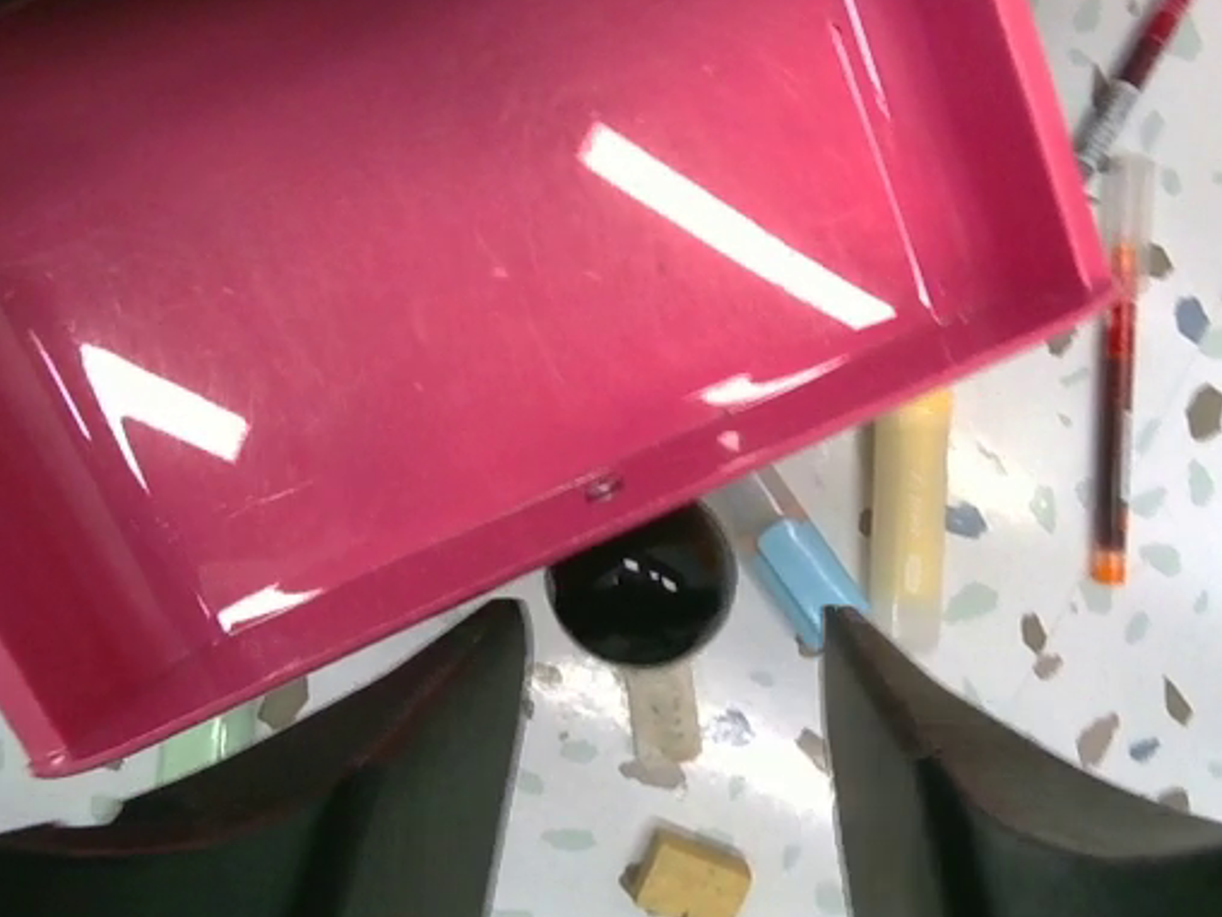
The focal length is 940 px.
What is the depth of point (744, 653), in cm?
30.2
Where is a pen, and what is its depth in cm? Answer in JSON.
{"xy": [1126, 191], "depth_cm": 31.0}
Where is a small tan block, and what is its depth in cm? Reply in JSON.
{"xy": [693, 879], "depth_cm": 29.2}
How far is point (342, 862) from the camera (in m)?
0.076
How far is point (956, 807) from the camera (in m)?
0.075
